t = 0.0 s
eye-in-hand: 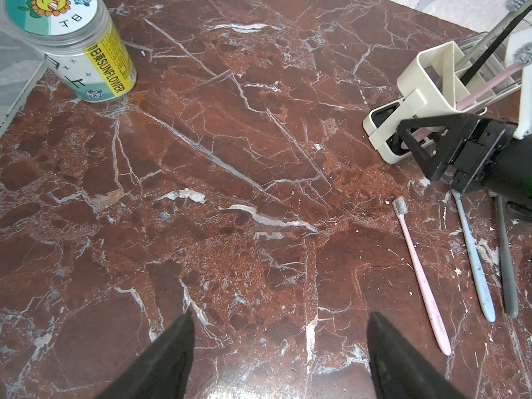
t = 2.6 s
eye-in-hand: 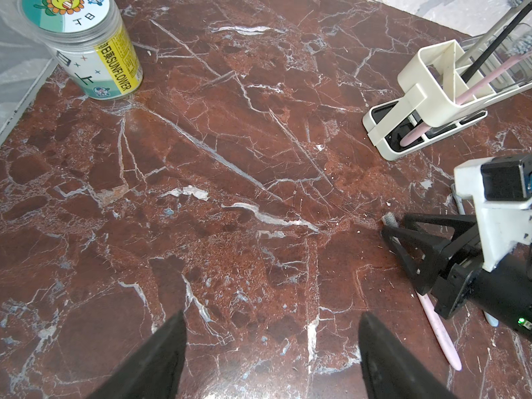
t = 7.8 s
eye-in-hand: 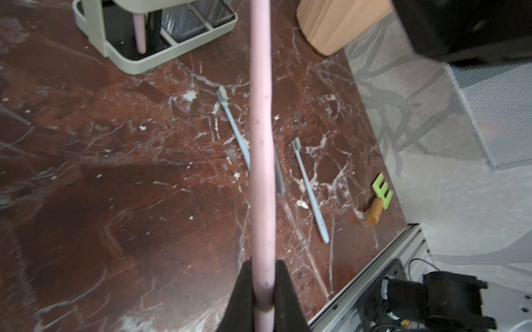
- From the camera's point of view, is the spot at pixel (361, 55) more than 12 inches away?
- Yes
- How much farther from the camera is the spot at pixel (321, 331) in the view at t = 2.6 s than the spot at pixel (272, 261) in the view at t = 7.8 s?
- 7.3 inches
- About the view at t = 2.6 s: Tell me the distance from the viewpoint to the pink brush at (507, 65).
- Approx. 7.2 inches
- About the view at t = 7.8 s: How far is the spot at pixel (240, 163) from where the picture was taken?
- Approx. 11.1 inches
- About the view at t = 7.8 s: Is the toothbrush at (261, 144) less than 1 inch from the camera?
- No
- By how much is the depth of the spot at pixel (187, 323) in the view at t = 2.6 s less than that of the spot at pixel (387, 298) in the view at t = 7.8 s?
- 5.0 inches
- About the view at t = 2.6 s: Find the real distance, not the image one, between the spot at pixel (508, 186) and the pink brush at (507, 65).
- Approx. 3.8 inches
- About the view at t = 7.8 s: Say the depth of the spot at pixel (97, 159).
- Approx. 7.4 inches
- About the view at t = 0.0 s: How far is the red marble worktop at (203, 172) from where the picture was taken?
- Approx. 11.4 inches
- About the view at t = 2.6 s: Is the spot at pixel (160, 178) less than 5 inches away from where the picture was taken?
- No
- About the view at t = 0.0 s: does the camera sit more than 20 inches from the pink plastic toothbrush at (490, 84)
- No
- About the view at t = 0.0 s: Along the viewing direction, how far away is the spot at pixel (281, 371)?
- Approx. 9.3 inches
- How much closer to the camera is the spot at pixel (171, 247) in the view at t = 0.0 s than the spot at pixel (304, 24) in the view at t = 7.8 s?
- 8.9 inches
